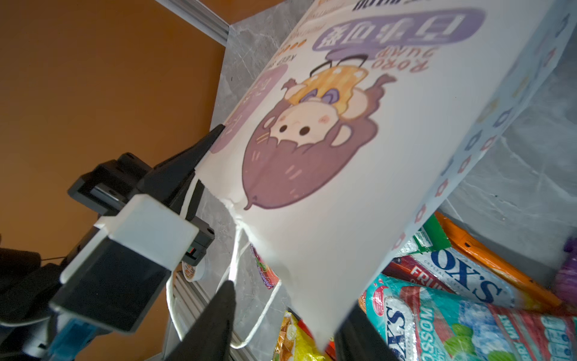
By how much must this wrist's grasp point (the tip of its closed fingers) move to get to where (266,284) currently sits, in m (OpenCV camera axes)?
(-0.028, 0.150, 0.301)

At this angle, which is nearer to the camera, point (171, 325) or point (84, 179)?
point (84, 179)

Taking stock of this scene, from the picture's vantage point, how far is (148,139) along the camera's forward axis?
21.29 inches

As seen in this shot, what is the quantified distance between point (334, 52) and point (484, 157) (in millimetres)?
221

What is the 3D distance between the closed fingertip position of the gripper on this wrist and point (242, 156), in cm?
7.4

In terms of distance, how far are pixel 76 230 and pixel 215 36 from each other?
594 mm

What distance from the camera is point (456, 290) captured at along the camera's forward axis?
0.204m

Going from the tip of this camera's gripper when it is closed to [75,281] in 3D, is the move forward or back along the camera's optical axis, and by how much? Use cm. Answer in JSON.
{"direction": "back", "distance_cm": 1.7}

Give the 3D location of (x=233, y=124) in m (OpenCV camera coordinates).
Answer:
(-0.040, -0.039, 0.166)

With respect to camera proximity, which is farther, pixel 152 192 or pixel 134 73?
pixel 134 73

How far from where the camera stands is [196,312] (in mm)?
579

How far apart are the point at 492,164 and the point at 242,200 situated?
27.1 cm

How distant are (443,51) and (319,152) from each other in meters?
0.056

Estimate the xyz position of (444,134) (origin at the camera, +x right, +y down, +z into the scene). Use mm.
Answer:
(50, -12, 63)

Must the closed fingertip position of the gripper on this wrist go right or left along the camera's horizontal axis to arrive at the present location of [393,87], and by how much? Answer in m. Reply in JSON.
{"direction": "right", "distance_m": 0.046}

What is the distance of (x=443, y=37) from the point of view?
0.253 ft

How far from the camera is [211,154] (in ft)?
0.532

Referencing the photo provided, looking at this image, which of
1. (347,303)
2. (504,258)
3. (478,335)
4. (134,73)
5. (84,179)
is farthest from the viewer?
(134,73)

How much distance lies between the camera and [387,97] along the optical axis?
80 millimetres

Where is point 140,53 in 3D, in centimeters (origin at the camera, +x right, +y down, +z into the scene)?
(-34.3, -27.5, 49.1)

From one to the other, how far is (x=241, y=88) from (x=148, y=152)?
30.0 centimetres

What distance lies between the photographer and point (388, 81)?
83mm

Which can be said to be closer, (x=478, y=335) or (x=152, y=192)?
(x=152, y=192)

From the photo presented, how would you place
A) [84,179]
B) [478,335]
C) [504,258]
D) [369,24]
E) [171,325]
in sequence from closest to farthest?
[369,24] → [84,179] → [478,335] → [504,258] → [171,325]

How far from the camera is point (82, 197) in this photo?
0.138 meters

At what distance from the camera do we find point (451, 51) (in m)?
0.072

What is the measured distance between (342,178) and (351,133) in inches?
0.77
